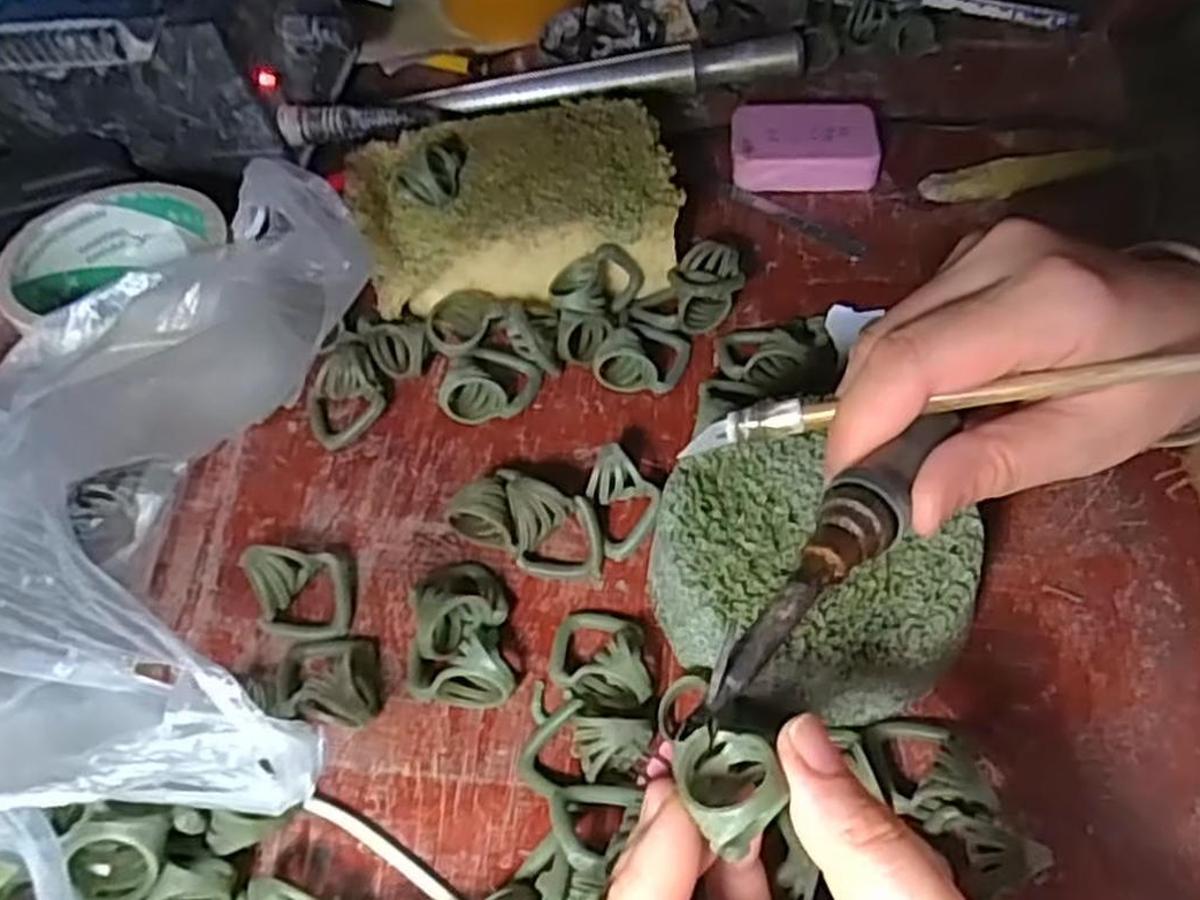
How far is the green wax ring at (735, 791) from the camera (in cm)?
19.1
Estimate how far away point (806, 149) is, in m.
0.424
